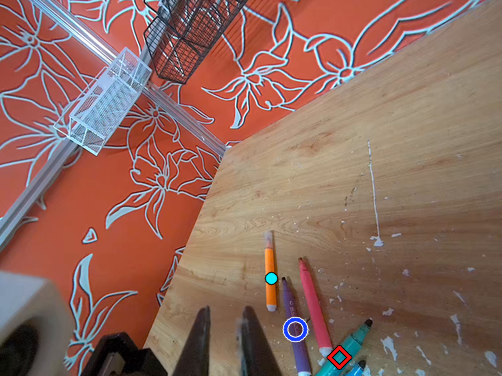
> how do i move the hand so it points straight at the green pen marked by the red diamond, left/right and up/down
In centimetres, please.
12.4 cm to the right; 17.1 cm down
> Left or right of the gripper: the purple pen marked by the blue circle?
right
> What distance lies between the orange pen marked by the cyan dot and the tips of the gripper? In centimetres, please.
30.0 cm
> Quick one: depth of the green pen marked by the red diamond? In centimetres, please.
24.1 cm
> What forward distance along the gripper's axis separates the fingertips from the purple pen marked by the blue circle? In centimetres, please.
12.5 cm
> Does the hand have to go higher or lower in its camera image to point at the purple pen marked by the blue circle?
down
